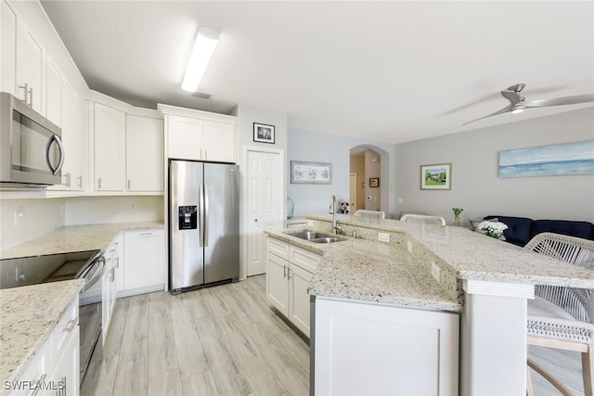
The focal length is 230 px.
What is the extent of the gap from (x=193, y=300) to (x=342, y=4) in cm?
324

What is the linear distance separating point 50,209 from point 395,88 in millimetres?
4194

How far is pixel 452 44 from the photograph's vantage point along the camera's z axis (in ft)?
6.51

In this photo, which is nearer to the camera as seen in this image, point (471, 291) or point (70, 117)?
point (471, 291)

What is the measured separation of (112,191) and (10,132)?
215 cm

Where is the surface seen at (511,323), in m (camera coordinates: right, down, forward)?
(0.81, 0.47, 0.87)

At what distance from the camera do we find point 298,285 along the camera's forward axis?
2037mm

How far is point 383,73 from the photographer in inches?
99.4

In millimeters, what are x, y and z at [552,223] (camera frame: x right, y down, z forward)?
(3960, 403, 3570)

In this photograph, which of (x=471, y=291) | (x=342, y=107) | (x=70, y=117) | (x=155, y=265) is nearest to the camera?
(x=471, y=291)

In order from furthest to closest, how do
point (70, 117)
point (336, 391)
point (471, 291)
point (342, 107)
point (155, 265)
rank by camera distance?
point (342, 107), point (155, 265), point (70, 117), point (336, 391), point (471, 291)

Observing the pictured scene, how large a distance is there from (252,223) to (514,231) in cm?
442

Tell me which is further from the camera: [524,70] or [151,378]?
[524,70]

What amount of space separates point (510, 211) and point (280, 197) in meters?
4.23

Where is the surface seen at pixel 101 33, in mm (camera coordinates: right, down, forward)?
(-1585, -1333, 1870)

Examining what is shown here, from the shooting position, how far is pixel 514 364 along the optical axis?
87 centimetres

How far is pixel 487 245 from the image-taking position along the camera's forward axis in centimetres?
131

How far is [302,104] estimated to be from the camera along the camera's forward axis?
11.3 ft

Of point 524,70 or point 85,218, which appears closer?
point 524,70

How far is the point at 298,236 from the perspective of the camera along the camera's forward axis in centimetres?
259

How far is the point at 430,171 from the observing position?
214 inches

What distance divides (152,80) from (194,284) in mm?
2542

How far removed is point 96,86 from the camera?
9.20 ft
